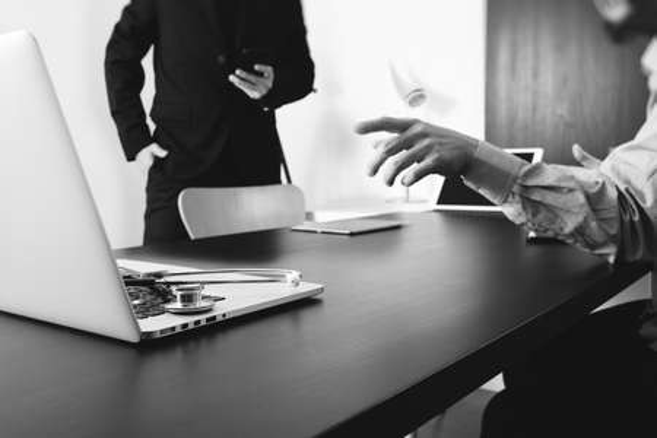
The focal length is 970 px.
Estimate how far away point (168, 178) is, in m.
2.198
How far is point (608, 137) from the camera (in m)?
2.297
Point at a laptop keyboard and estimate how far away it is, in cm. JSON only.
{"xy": [146, 297], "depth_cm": 96.1}
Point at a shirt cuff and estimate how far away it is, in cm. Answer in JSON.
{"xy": [494, 173], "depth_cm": 119.0}
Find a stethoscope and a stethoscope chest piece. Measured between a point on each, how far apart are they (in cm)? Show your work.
Stethoscope: at (197, 285), depth ~ 99.4 cm
Stethoscope chest piece: at (189, 300), depth ~ 91.3 cm
Difference across the image ~ 0.9 cm
Depth difference = 99.4 - 91.3 = 8.1 cm
Total distance = sqrt(difference across the image**2 + depth difference**2) = sqrt(0.9**2 + 8.1**2) = 8.1 cm
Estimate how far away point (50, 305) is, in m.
0.904
